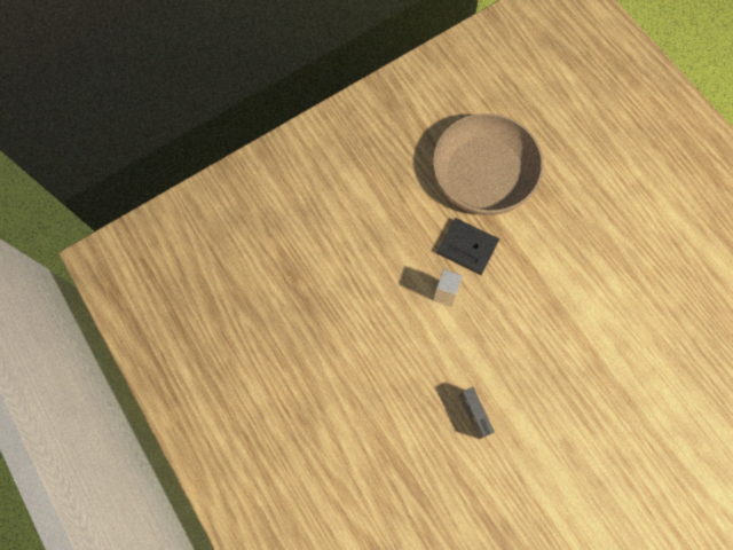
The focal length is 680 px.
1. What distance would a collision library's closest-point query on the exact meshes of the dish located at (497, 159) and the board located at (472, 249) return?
roughly 0.014 meters
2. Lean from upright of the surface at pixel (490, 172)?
roughly 90 degrees
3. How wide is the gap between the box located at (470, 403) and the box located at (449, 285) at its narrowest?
roughly 0.111 meters
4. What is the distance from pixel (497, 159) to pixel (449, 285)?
roughly 0.225 meters
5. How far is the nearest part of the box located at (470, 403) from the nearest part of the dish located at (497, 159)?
roughly 0.232 meters
